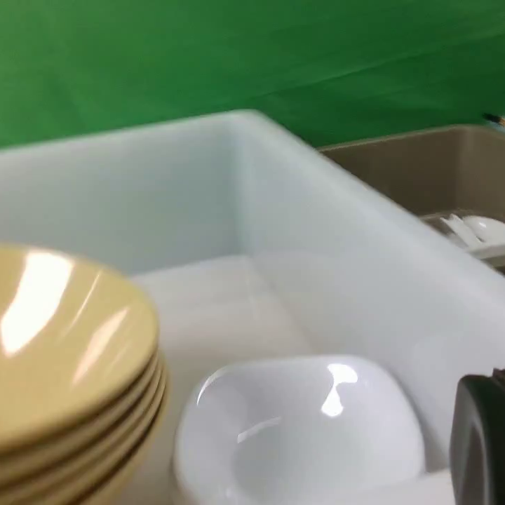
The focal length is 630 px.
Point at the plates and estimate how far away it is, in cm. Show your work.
Location: (302, 421)
Endpoints: (176, 437), (419, 423)
Size in the image = sqrt((419 - 176)**2 + (437 - 423)**2) = 243 px
Real size ~ 13.2 cm
Depth = focal length * real size / size in the image = 630 * 13.2 / 243 = 34.2 cm
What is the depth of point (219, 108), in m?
0.619
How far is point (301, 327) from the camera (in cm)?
52.7
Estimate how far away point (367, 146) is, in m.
0.670
